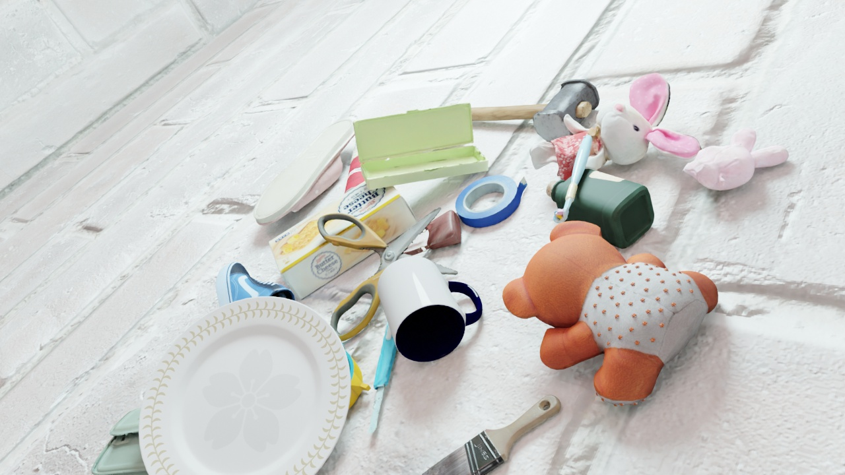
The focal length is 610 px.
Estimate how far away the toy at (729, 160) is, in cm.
66.7
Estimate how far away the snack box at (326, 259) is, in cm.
90.2
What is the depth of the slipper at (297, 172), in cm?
110.7
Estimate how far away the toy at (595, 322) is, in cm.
58.0
